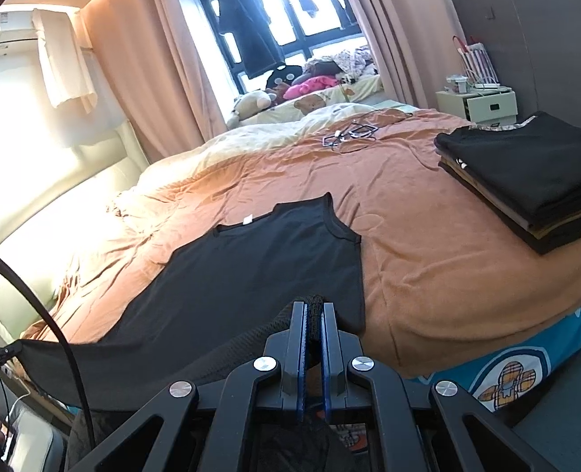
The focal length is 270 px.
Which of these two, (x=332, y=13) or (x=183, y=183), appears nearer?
(x=183, y=183)

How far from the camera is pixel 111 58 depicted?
1131 millimetres

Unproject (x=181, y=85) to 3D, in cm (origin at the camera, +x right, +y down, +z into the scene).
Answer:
(-60.5, -80.7, 125.6)

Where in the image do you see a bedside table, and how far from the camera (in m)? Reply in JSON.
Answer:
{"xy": [478, 106], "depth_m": 1.224}

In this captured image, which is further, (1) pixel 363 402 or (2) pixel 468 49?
(2) pixel 468 49

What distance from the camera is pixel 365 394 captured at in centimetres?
6.6

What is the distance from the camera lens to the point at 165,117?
1366 millimetres

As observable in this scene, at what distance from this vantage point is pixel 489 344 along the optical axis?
0.20m

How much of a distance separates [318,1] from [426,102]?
1343 mm

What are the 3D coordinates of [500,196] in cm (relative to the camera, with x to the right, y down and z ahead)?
(25.2, -4.9, 26.4)

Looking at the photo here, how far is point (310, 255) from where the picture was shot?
1.255ft

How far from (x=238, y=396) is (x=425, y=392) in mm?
53

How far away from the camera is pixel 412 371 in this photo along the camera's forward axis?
0.749 ft

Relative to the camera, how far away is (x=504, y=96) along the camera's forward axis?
1.16 meters

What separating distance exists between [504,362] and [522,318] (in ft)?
0.16

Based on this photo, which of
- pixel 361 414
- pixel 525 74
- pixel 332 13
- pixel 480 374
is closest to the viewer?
pixel 361 414

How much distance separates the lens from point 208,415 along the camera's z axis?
0.06 metres

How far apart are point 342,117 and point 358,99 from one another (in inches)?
30.10
